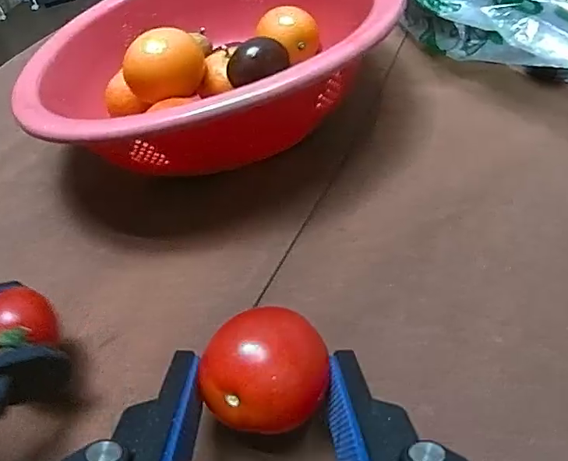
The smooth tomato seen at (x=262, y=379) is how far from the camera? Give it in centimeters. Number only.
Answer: 10.4
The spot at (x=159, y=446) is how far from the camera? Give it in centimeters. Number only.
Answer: 7.4
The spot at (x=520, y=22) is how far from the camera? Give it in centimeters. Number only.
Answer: 18.4
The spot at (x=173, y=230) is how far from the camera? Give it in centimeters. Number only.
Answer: 20.1
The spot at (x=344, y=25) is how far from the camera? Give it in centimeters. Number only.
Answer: 24.1
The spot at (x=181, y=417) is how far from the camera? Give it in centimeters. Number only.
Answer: 8.7
